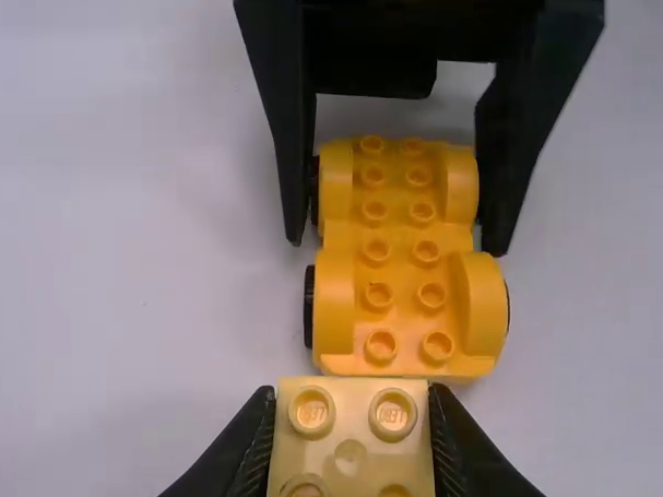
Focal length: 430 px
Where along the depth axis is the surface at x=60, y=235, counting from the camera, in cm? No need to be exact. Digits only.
16
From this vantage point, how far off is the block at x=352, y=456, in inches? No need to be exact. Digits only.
3
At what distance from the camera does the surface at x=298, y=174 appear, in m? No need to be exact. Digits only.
0.14
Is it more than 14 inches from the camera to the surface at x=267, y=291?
no
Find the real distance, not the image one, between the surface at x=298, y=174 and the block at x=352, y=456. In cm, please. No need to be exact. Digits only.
9
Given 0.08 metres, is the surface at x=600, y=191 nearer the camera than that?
no
